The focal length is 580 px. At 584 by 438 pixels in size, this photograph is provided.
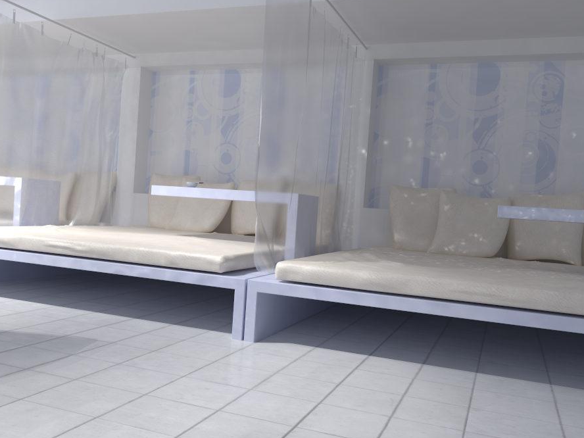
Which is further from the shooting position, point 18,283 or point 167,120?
point 167,120

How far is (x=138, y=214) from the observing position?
17.8 ft

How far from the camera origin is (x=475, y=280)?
2542 mm

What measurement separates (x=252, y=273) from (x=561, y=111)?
9.13 feet

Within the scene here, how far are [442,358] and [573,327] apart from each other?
2.08 ft

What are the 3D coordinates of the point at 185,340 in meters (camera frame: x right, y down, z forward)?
(-0.51, 0.57, 2.74)

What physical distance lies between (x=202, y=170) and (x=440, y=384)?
3.58m

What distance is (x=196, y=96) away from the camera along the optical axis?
544 cm

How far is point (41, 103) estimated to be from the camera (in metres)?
4.45

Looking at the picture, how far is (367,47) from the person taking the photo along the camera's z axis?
4681 mm

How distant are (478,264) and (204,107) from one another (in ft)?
10.0

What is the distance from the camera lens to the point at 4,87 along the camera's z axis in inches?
161

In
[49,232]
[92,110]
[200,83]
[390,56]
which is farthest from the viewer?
[200,83]

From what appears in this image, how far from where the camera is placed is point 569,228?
3990mm

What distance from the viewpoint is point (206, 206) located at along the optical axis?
494cm

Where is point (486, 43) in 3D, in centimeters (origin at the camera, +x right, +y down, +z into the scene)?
(144, -130, 437)

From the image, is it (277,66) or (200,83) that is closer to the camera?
(277,66)

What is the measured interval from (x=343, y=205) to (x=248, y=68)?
1708mm

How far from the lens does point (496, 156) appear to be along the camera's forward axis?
4.53 metres

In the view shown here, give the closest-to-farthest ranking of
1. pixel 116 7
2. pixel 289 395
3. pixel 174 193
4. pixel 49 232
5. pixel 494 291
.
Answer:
pixel 289 395 → pixel 494 291 → pixel 49 232 → pixel 174 193 → pixel 116 7

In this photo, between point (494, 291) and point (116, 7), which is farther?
point (116, 7)

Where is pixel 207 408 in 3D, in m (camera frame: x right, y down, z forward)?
(-0.27, 0.61, 1.86)

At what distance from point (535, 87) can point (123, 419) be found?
3.93 meters
